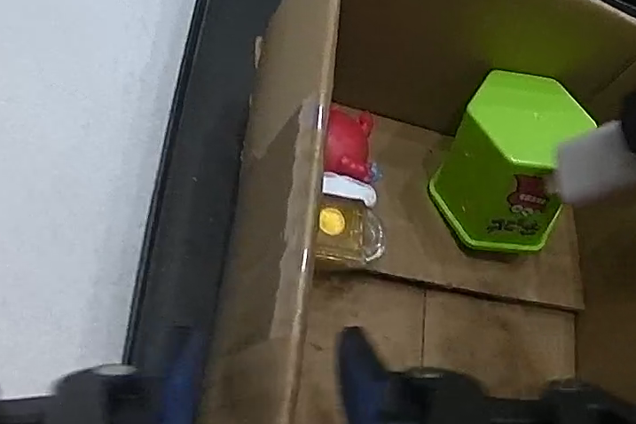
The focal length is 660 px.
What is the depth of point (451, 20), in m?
0.217
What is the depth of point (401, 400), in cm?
10.2
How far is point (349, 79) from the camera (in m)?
0.250
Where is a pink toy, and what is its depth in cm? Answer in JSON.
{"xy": [349, 152], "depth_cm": 22.4}
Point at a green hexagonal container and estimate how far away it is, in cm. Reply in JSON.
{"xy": [491, 196], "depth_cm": 22.5}
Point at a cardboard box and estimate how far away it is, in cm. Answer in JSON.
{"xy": [393, 19], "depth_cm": 21.9}
